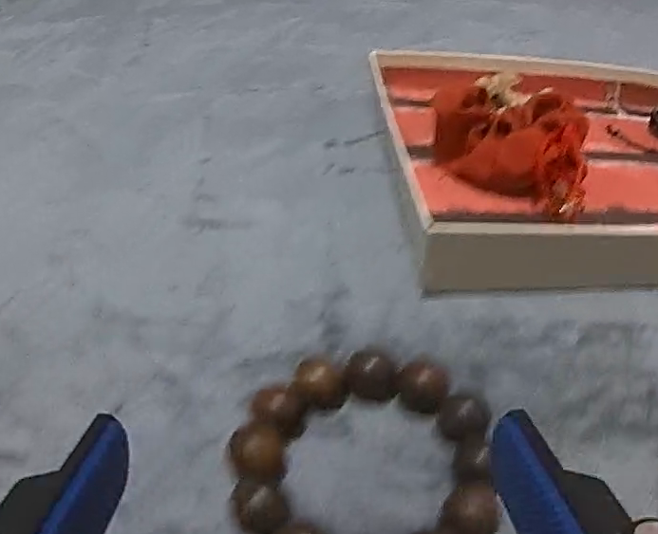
> Please tell me the depth of the spot at x=173, y=286 as seen from the camera. Give it in cm.
It's about 26.1 centimeters away.
> Give me the range from the camera to the spot at x=545, y=312. Give it in cm.
Close to 24.3 centimeters.
> Distance, the spot at x=300, y=420 to the spot at x=545, y=312 (cm)?
Estimated: 11.9 centimeters.
> Tell me whether the spot at x=225, y=372 is closer to the camera than the spot at x=279, y=242. True or false?
True.
